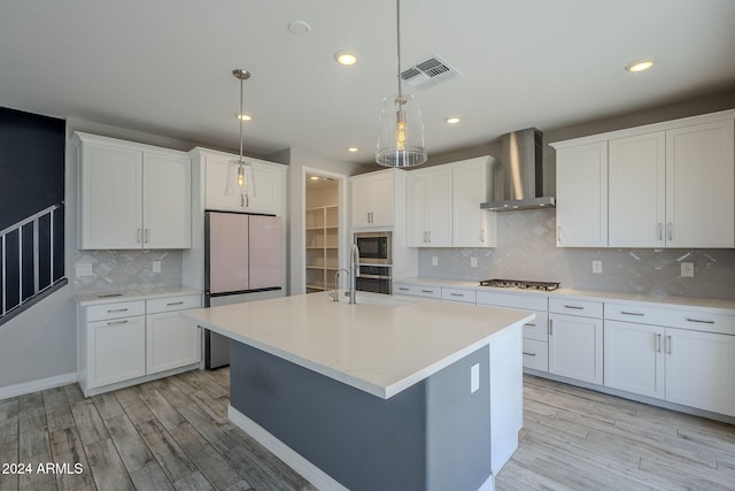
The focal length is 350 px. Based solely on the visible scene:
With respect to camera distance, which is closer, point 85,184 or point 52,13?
point 52,13

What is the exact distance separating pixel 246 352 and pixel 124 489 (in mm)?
934

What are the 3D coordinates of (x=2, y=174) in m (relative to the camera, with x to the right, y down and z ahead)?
(-3.35, -0.65, 3.25)

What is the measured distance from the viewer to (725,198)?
2.71m

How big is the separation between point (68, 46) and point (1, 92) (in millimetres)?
1222

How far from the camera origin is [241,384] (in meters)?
2.56

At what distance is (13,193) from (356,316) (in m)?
3.55

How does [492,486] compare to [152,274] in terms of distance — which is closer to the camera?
[492,486]

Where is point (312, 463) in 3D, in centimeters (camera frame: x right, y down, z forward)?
(-31, 124, 200)

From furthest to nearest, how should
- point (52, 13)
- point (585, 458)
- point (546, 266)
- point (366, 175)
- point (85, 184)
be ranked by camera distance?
point (366, 175) > point (546, 266) > point (85, 184) > point (585, 458) > point (52, 13)

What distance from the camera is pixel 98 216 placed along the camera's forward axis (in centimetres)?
332

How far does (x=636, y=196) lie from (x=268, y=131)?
3.60 m

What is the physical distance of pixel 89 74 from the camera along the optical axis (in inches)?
98.8

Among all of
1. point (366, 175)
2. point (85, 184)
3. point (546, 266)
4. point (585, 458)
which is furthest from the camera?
point (366, 175)

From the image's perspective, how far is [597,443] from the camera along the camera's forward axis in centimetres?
236

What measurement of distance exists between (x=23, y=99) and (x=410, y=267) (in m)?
4.24

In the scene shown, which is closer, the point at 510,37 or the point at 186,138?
the point at 510,37

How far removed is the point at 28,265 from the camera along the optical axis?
3.38m

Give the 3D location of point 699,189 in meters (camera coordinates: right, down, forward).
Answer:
(2.64, -0.45, 2.81)

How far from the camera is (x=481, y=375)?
73.0 inches

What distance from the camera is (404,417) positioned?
155cm

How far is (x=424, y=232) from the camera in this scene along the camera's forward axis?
4648 mm

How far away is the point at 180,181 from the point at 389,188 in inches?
96.6
